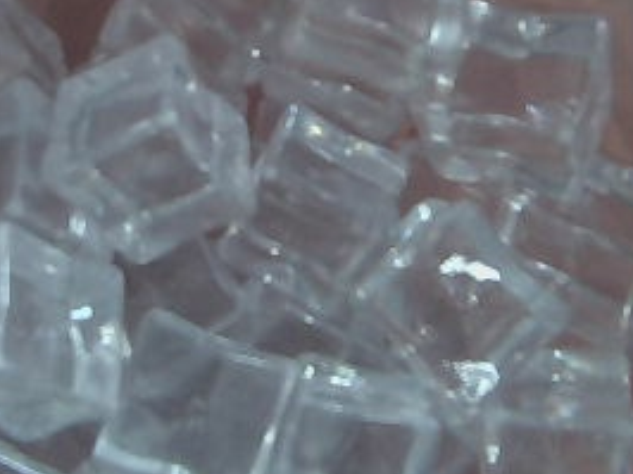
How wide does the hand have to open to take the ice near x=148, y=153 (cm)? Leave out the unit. 2.8
